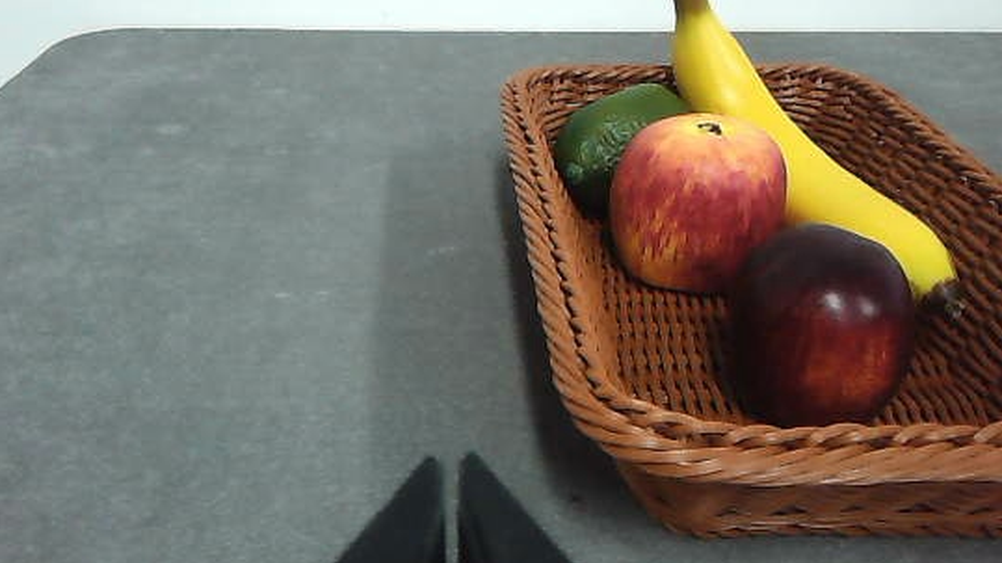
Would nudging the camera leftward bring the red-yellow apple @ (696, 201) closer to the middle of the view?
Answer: no
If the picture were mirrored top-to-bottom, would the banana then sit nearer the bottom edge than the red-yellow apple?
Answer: yes
